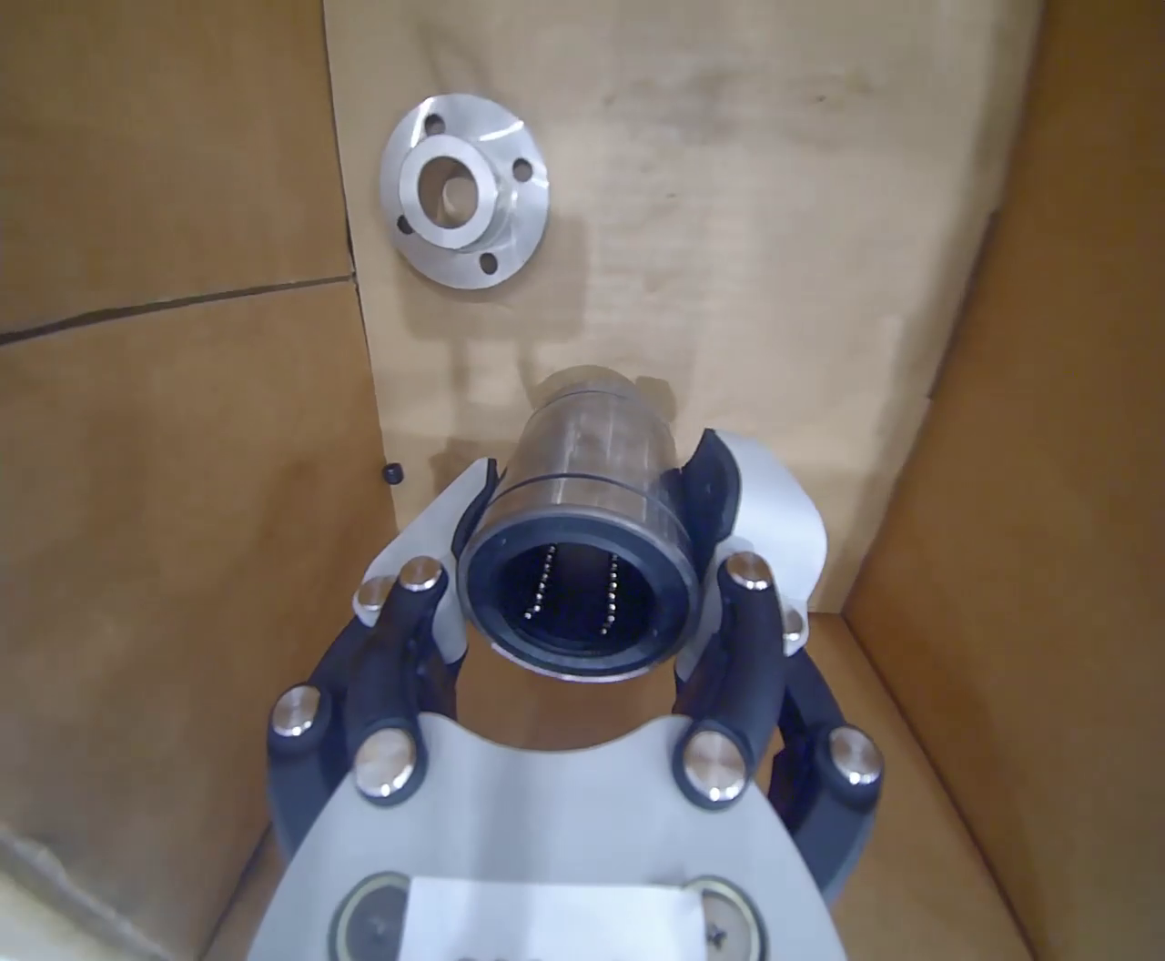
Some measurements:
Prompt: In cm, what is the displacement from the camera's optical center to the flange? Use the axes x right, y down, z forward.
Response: (-2.9, -9.2, 13.1)

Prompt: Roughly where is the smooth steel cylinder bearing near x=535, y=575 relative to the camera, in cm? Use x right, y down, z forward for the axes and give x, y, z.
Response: (-0.6, 2.6, 10.9)

